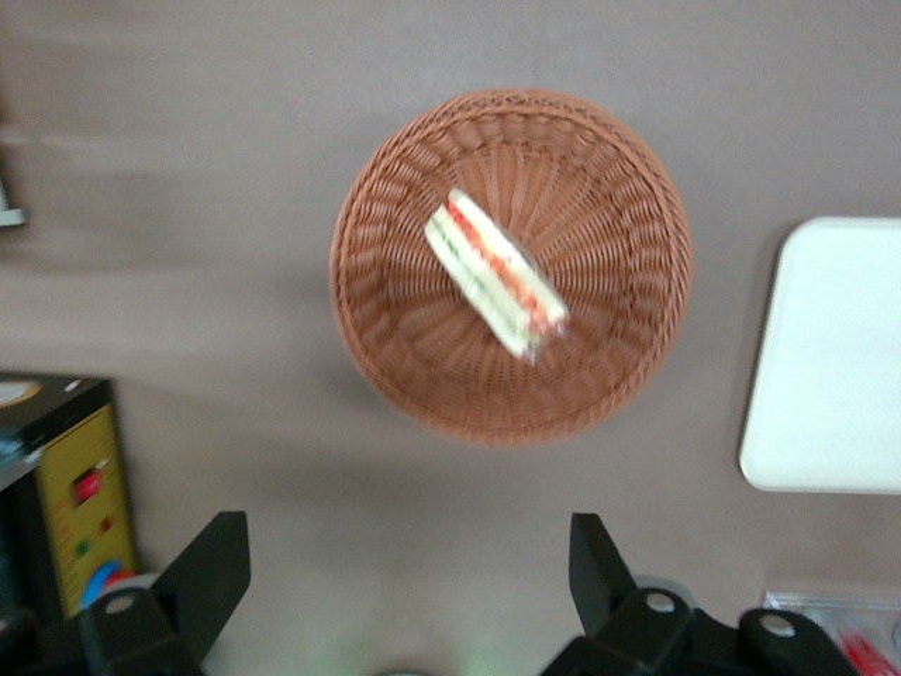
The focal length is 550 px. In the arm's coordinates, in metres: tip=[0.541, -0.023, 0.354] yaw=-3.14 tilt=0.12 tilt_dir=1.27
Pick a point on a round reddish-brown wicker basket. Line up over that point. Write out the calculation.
Round reddish-brown wicker basket: pixel (380, 338)
Where the gripper would land: (451, 298)
Gap right in the image ≈ -0.063 m
Gap up in the image ≈ -0.032 m
Image right, in the arm's axes = (cos(yaw), sin(yaw)) = (cos(-3.14), sin(-3.14)) = (-1.000, -0.002)
Image up, in the arm's axes = (-sin(yaw), cos(yaw)) = (0.002, -1.000)
Move = gap right × image right + gap up × image up = -0.063 × (-1.000, -0.002) + (-0.032) × (0.002, -1.000) = (0.063, 0.032) m
Target = tip + move = (0.541, -0.023) + (0.063, 0.032) = (0.604, 0.009) m
Distance to move = √(0.063² + 0.032²) = 0.071 m
Lined up already (within 0.02 m)? 0.071 ≥ 0.02, so no
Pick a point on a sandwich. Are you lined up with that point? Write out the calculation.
Sandwich: pixel (493, 273)
Where the gripper would land: (451, 298)
Gap right in the image ≈ 0.034 m
Gap up in the image ≈ 0.035 m
Image right, in the arm's axes = (cos(yaw), sin(yaw)) = (cos(-3.14), sin(-3.14)) = (-1.000, -0.002)
Image up, in the arm's axes = (-sin(yaw), cos(yaw)) = (0.002, -1.000)
Move = gap right × image right + gap up × image up = 0.034 × (-1.000, -0.002) + 0.035 × (0.002, -1.000) = (-0.034, -0.035) m
Target = tip + move = (0.541, -0.023) + (-0.034, -0.035) = (0.507, -0.058) m
Distance to move = √((-0.034)² + (-0.035)²) = 0.049 m
Lined up (within 0.02 m)? 0.049 ≥ 0.02, so no
